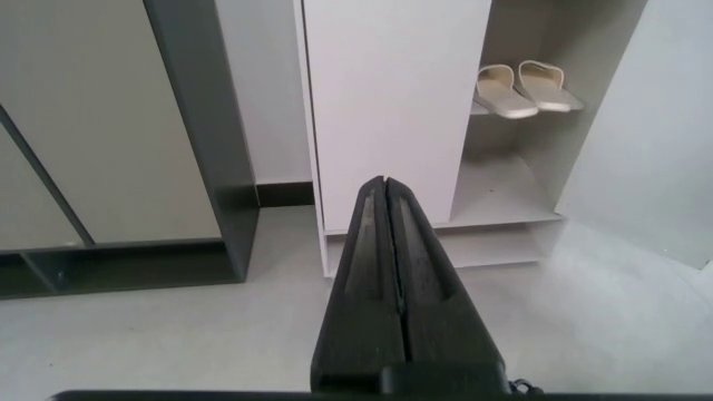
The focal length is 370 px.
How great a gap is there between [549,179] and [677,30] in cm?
31.0

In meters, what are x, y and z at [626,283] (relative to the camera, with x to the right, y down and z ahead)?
(0.564, 0.163, 0.765)

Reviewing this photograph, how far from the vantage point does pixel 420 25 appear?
1.544 ft

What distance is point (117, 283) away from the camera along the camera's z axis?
2.468 ft

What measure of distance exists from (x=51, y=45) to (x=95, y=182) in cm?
20.9

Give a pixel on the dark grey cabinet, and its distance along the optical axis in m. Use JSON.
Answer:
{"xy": [191, 123], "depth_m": 0.528}

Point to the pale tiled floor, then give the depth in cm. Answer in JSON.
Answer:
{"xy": [167, 333], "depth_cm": 70.0}

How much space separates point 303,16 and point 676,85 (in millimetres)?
513

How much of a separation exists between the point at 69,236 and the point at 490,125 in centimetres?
87.0

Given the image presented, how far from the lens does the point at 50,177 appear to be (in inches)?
22.45

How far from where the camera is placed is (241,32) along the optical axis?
69.8 cm

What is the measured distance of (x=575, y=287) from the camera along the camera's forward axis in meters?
0.761

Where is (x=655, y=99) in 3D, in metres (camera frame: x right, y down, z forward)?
(0.430, -0.151, 0.528)

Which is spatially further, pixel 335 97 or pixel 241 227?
pixel 241 227

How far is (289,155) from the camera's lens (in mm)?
877

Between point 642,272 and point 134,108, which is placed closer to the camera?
point 134,108

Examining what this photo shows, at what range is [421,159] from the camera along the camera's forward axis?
606 millimetres

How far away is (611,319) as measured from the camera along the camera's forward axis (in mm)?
715
